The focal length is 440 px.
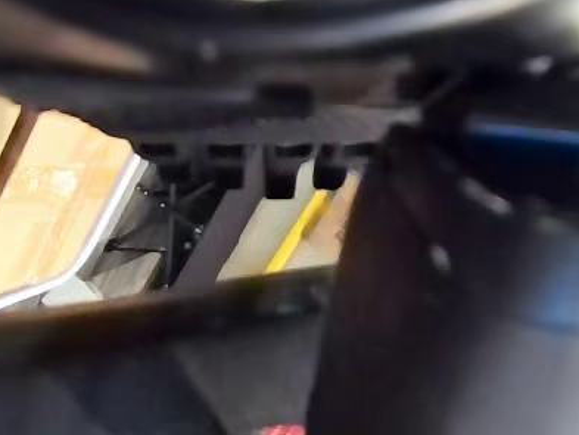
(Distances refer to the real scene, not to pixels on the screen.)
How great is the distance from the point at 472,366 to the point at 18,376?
76 mm

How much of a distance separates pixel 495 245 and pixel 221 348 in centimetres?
6.2

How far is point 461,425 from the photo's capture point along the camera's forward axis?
2.12 inches

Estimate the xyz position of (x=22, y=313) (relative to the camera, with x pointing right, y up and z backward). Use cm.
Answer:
(-5.5, -2.0, -8.6)

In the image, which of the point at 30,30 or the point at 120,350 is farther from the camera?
the point at 120,350

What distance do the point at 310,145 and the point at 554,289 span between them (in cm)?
5.9

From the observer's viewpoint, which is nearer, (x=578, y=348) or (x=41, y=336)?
(x=578, y=348)

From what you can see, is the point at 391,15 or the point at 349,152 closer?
the point at 391,15

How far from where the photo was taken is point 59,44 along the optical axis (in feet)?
0.168

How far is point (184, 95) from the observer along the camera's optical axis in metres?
0.058

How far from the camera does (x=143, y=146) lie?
3.50 inches

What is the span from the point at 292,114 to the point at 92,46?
0.028m

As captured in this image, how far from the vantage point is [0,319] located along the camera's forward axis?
8.4 centimetres

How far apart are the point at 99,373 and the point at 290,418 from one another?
0.149 feet

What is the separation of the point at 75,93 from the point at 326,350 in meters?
0.055

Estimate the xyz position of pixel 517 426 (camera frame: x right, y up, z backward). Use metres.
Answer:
(0.026, -0.024, -0.052)

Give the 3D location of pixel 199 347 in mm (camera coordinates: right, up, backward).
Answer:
(-19, -27, -91)

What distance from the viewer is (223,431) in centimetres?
9.8

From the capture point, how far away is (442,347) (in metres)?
0.054

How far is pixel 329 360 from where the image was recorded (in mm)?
74

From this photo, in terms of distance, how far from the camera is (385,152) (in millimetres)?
59
